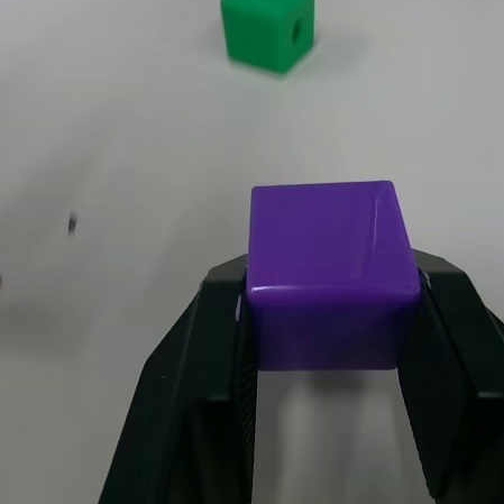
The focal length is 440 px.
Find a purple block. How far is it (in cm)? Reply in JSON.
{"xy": [331, 269], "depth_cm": 7.3}
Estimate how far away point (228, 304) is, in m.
0.069
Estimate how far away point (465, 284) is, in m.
0.071
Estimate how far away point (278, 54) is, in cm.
18.2
